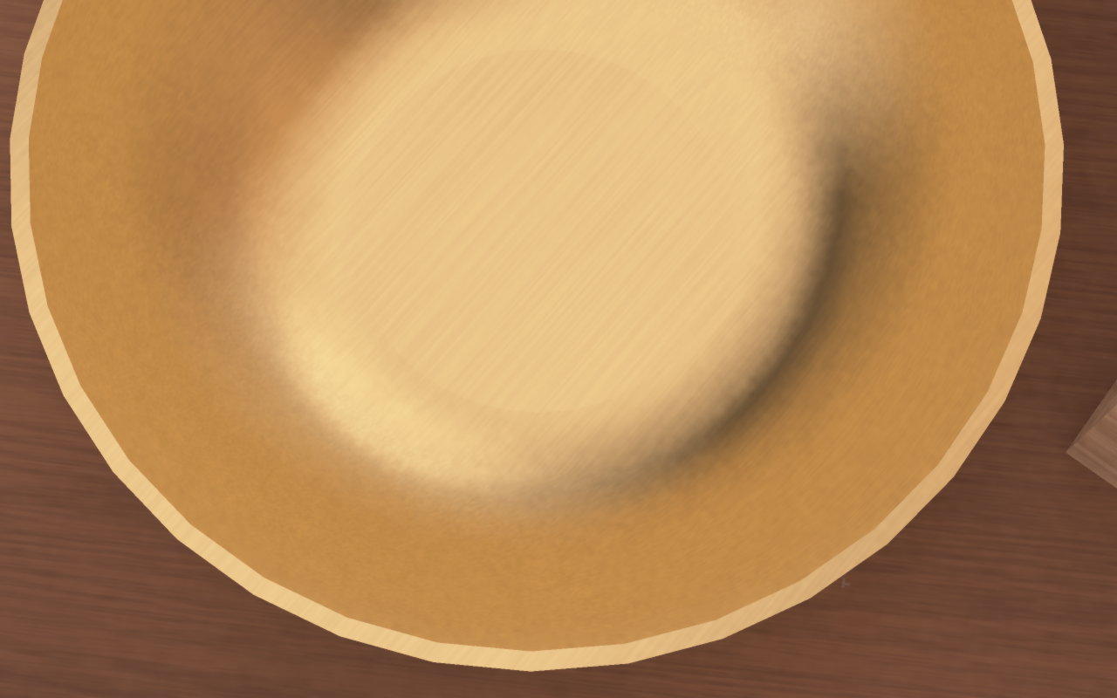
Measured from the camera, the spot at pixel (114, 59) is 36.9 cm away.
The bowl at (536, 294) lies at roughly 38.9 cm from the camera.
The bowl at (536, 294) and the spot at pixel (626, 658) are 8.4 cm apart.
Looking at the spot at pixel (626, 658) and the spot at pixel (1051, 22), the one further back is the spot at pixel (1051, 22).
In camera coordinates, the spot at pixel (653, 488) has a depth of 37.4 cm.
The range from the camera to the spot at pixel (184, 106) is 38.2 cm.
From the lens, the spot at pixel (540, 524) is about 37.0 cm away.
